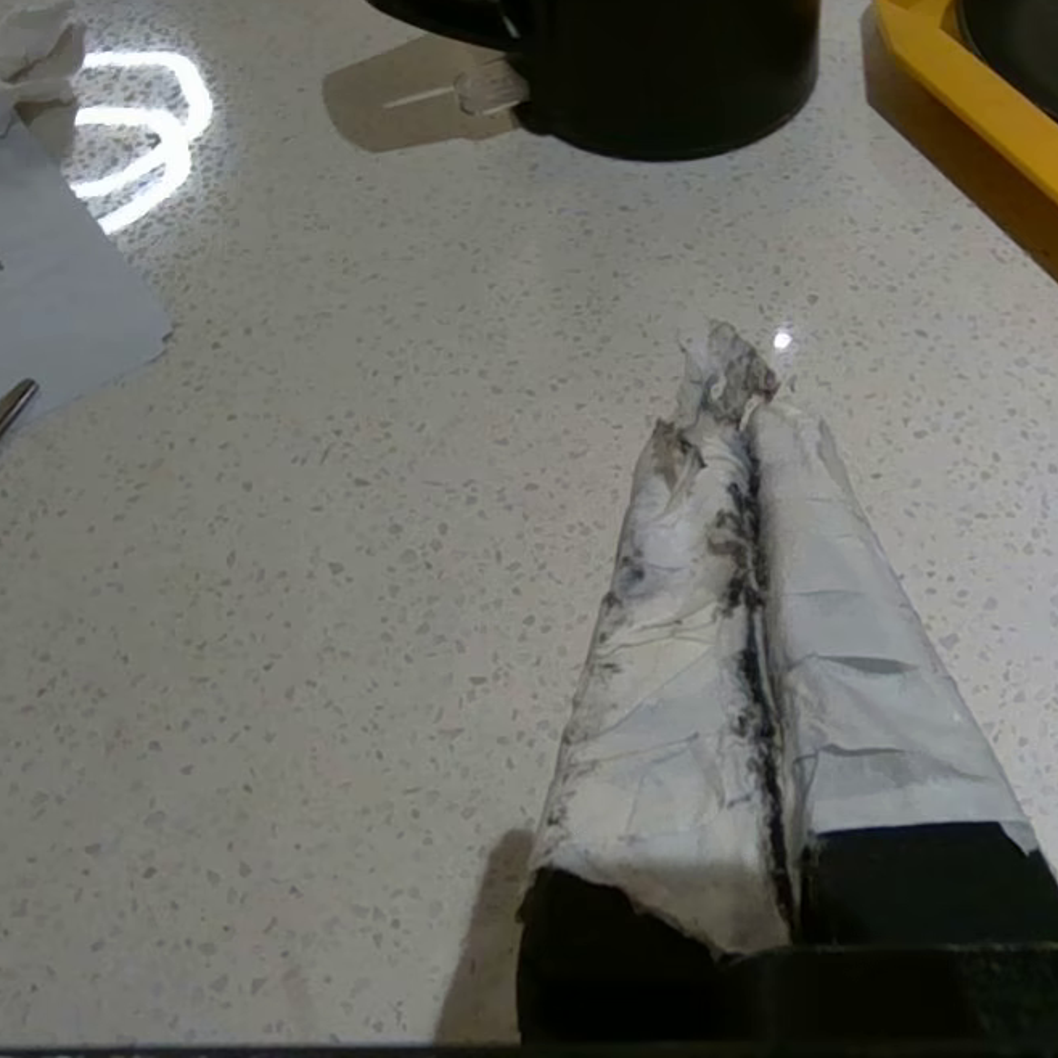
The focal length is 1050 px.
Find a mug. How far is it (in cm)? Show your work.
Pixel: (648, 10)
Opposite edges: (426, 30), (817, 30)
Span in pixels = 817 − 426 = 391 px
Actual span ≈ 15.9 cm
Depth = focal length × actual span ÷ span in pixels = 1050 × 15.9 ÷ 391 = 42.7 cm
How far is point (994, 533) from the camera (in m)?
0.328
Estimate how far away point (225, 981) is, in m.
0.267
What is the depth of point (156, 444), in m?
0.378
